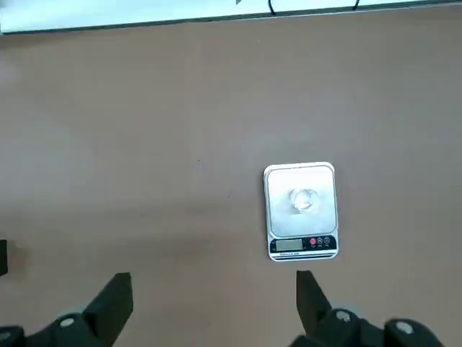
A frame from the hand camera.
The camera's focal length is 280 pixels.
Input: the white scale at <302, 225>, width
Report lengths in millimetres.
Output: around 143 millimetres
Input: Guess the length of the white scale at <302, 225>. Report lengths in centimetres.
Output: around 20.1 centimetres
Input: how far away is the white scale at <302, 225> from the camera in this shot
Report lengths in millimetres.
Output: around 577 millimetres
